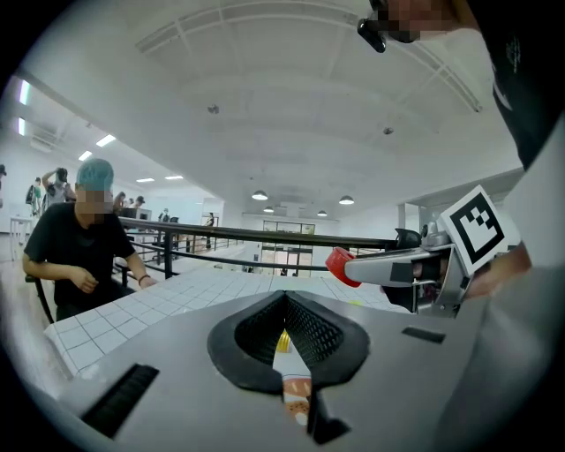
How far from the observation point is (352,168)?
4.206m

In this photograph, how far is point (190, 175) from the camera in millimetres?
2864

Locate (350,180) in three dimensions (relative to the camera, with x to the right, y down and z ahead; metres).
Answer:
(2.732, -1.818, 4.947)

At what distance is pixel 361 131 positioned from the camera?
266.5cm

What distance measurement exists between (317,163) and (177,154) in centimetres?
405.5

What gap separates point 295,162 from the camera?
4316 millimetres

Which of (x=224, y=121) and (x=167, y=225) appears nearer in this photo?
(x=167, y=225)

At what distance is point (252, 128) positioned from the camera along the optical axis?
2.901 meters

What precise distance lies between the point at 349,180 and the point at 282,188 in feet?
9.768

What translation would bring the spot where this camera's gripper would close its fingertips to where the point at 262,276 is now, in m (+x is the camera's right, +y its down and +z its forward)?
(-0.123, 0.242, 0.619)

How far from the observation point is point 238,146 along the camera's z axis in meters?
3.553

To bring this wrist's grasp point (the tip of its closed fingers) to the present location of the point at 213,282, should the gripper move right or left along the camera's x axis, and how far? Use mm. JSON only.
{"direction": "left", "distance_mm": 331}

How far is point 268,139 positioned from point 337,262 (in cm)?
400.0

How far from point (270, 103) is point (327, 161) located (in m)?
2.574

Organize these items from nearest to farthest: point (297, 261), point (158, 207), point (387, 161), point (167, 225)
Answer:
point (167, 225) → point (387, 161) → point (158, 207) → point (297, 261)

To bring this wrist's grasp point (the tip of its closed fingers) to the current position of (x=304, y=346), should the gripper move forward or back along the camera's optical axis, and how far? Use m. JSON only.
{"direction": "back", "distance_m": 0.038}

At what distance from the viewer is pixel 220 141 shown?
3.270 meters

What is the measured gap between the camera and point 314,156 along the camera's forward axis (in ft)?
12.949

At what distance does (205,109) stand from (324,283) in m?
3.811

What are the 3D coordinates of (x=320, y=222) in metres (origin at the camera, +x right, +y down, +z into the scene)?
(1.994, -0.163, 6.829)

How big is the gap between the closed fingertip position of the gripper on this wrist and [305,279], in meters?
0.701

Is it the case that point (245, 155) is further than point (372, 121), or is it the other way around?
point (245, 155)

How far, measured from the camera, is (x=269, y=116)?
257.9 centimetres

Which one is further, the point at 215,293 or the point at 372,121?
the point at 372,121

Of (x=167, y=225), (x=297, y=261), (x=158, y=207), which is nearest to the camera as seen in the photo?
(x=167, y=225)

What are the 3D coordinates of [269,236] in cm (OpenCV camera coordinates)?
(-8.9, 7.5, 89.5)

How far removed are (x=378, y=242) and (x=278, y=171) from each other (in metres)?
4.602
